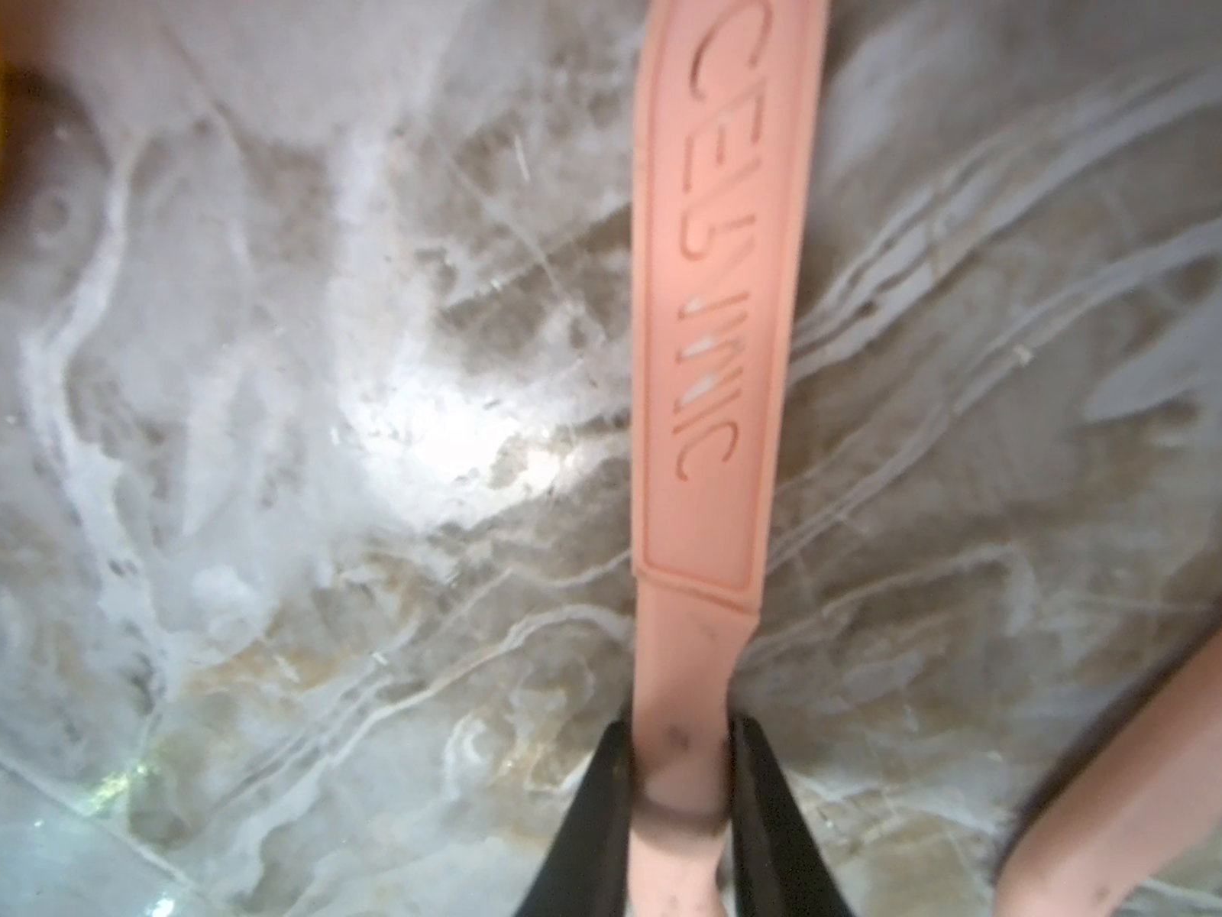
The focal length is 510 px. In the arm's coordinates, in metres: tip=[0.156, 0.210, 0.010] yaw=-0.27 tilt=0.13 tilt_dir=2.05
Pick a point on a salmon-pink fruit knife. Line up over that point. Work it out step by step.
Salmon-pink fruit knife: pixel (681, 778)
Spot straight below the gripper: (687, 749)
Error right in the picture ≈ 0.001 m
Error up in the picture ≈ 0.009 m, after correcting for the viewing angle (in raw pixels, the point is below the landing spot)
Picture right, in the arm's axes = (cos(yaw), sin(yaw)) = (cos(-0.27), sin(-0.27)) = (0.964, -0.267)
Picture up, in the arm's axes = (-sin(yaw), cos(yaw)) = (0.267, 0.964)
Move = error right × picture right + error up × picture up = 0.001 × (0.964, -0.267) + 0.009 × (0.267, 0.964) = (0.003, 0.008) m
Goal = tip + move = (0.156, 0.210) + (0.003, 0.008) = (0.159, 0.218) m
Length of the move = √(0.003² + 0.008²) = 0.009 m
Lined up before moving (within 0.02 m)? 0.009 < 0.02, so yes
